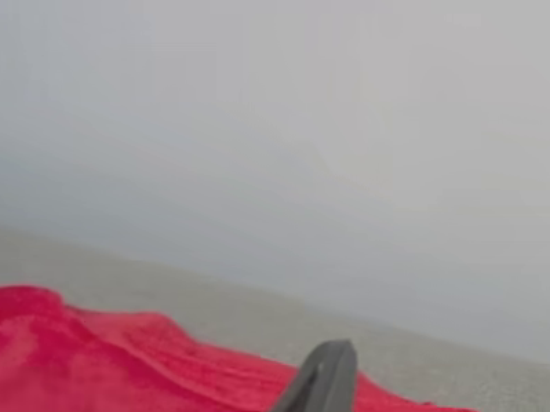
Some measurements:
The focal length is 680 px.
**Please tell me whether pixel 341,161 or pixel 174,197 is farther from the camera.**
Pixel 174,197

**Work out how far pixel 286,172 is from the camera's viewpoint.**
About 59cm

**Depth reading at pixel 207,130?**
About 60cm

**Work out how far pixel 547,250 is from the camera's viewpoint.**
About 52cm

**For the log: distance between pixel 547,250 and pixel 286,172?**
About 23cm

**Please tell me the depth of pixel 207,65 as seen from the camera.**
About 56cm

